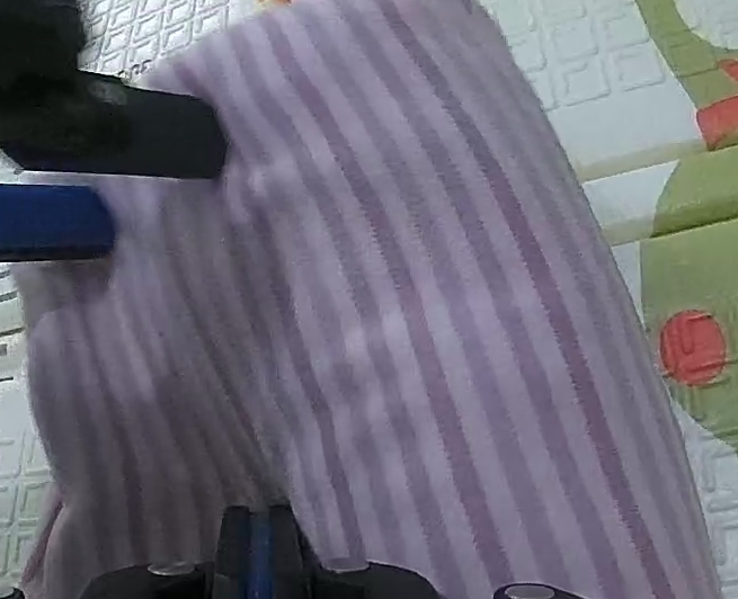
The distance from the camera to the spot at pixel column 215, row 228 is 172 millimetres.
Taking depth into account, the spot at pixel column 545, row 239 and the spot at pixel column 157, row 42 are 251 millimetres apart.
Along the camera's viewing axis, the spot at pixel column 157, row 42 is 336 millimetres out.
